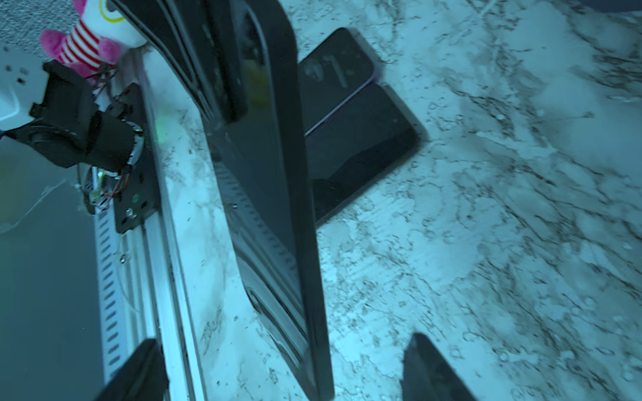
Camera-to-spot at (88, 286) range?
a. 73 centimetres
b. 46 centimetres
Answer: b
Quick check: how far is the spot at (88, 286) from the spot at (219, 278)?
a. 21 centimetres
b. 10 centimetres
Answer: a
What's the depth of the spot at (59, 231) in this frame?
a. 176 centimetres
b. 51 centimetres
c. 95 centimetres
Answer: b
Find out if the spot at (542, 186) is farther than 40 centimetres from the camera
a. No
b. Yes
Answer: a
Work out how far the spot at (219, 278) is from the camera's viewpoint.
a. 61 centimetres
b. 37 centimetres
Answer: b
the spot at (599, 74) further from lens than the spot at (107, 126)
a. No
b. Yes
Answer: a
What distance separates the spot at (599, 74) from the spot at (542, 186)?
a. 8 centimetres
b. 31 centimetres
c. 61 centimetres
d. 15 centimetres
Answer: a
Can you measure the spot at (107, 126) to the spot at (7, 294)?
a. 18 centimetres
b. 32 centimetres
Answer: b
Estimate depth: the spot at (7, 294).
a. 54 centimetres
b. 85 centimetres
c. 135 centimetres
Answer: a
